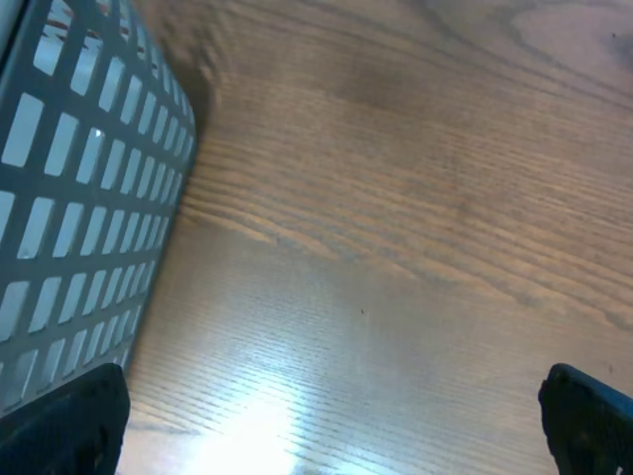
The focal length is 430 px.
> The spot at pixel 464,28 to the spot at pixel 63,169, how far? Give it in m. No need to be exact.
0.36
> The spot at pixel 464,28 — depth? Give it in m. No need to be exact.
0.39
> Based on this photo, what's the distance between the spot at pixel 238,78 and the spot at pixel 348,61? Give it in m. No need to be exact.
0.10
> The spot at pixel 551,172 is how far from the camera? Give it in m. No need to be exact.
0.38
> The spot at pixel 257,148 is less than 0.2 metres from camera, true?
no
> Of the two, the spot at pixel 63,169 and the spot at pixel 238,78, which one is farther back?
spot at pixel 238,78
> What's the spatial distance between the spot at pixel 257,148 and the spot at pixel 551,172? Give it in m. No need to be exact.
0.27
